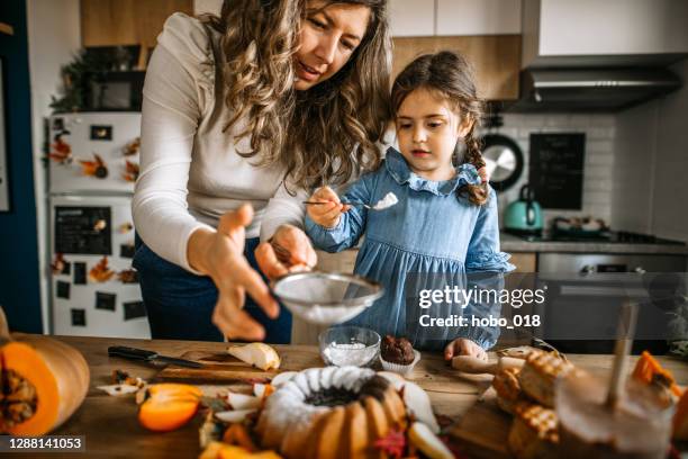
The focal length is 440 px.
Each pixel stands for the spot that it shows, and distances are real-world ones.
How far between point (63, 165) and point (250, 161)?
2.13 m

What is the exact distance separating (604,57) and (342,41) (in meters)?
2.03

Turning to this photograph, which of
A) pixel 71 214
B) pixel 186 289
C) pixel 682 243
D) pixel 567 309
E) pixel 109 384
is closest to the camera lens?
pixel 109 384

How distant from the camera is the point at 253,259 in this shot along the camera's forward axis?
1402 millimetres

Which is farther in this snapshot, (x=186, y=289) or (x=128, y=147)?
(x=128, y=147)

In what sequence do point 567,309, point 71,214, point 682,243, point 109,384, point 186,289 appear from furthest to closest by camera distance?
point 71,214 > point 682,243 > point 186,289 > point 567,309 > point 109,384

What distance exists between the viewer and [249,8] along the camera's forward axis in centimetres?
109

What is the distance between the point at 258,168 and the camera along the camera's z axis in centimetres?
128

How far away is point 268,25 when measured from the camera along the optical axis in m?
1.07

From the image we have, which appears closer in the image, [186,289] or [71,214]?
[186,289]

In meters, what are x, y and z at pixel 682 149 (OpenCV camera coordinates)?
(1.90, -0.45, 2.44)

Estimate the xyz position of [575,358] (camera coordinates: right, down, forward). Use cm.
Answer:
(55, 30, 103)

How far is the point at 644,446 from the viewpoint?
502 mm

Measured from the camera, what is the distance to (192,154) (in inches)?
48.6

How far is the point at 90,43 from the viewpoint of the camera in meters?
3.04

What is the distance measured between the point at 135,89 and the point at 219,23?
81.8 inches

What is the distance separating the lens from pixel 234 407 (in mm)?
747

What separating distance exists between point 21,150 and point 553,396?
3.25 m

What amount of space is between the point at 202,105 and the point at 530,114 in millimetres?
2635

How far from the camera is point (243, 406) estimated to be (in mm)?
747

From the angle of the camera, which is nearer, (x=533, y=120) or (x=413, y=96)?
(x=413, y=96)

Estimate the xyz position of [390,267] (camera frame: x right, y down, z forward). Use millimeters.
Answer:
(138, 111, 1289)

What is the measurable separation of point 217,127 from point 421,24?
6.75 ft
